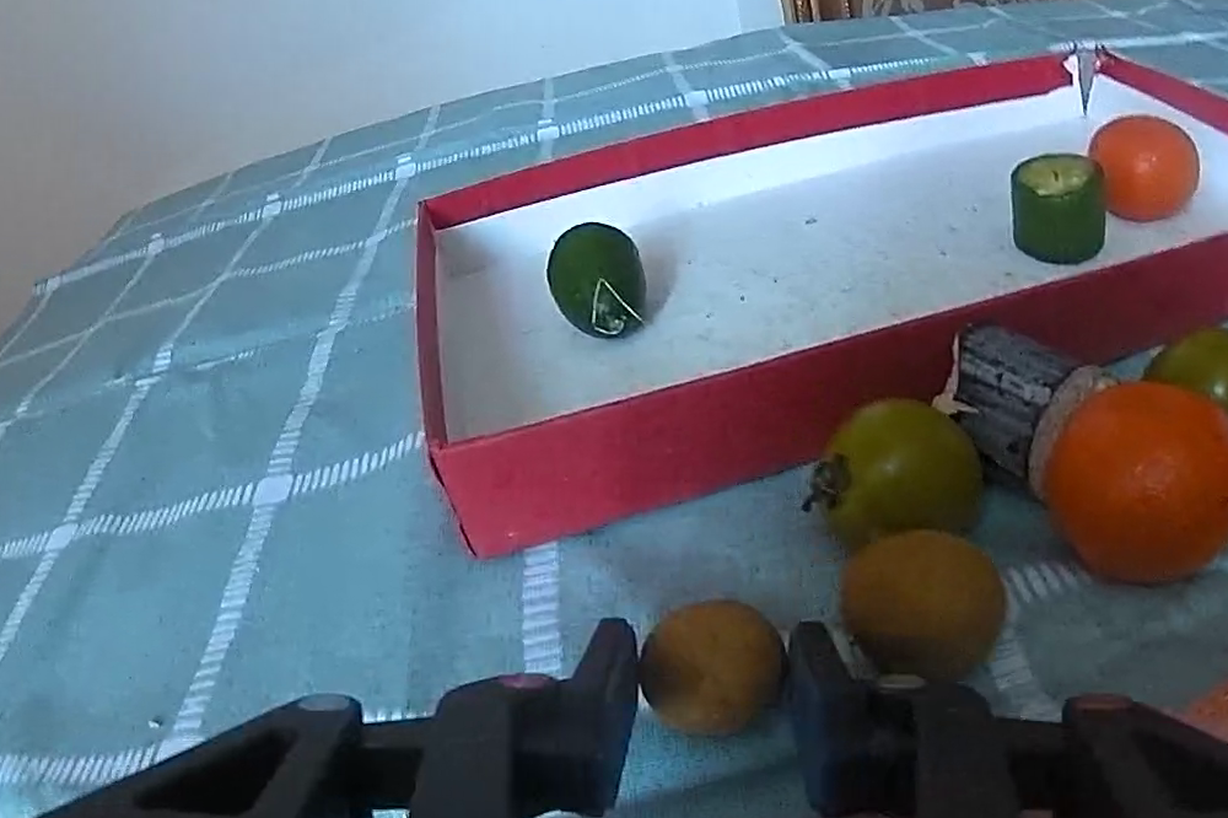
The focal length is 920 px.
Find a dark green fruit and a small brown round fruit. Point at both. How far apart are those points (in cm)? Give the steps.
Dark green fruit: pixel (597, 280), depth ≈ 27.7 cm
Small brown round fruit: pixel (714, 663), depth ≈ 14.5 cm
Difference across the image ≈ 8.9 cm
Depth difference = 27.7 − 14.5 = 13.2 cm
Distance = √(difference across the image² + depth difference²) = √(8.9² + 13.2²) = 15.9 cm
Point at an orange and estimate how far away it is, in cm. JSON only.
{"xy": [1147, 166], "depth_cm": 28.8}
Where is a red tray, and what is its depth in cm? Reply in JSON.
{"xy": [619, 458], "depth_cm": 20.8}
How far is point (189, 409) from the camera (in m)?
0.307
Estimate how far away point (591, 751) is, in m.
0.097
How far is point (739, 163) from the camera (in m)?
0.367
